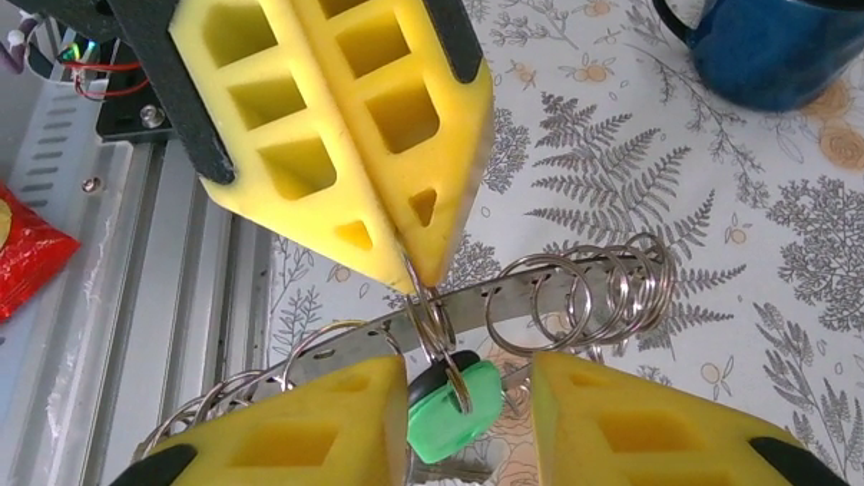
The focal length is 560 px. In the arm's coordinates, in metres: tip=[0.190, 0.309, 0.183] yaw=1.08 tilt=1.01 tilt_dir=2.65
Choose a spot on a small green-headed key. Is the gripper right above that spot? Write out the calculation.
Small green-headed key: at (452, 409)
Going straight down, the gripper lands at: (470, 403)
Offset right in the image ≈ -0.003 m
Offset up in the image ≈ -0.001 m
Image right, in the arm's axes = (cos(yaw), sin(yaw)) = (cos(1.08), sin(1.08)) = (0.471, 0.882)
Image up, in the arm's axes = (-sin(yaw), cos(yaw)) = (-0.882, 0.471)
Move = offset right * image right + offset up * image up = -0.003 * (0.471, 0.882) + (-0.001) * (-0.882, 0.471) = (-0.001, -0.003) m
Target = tip + move = (0.190, 0.309) + (-0.001, -0.003) = (0.189, 0.306) m
Length of the move = sqrt((-0.001)^2 + (-0.003)^2) = 0.003 m
Lined up (within 0.02 m)? 0.003 < 0.02, so yes
